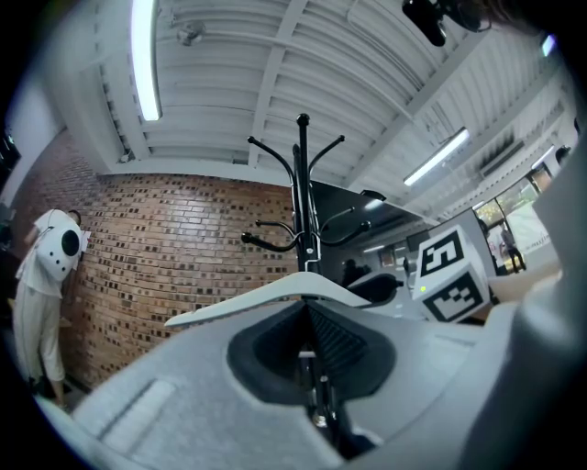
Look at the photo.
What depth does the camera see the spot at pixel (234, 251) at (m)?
1.07 m
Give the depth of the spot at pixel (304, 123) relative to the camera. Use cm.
17 cm
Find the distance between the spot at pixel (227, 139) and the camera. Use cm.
130 cm
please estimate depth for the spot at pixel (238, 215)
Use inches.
48 in
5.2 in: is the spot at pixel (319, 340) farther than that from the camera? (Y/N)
N
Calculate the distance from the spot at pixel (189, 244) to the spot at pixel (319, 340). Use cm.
125 cm
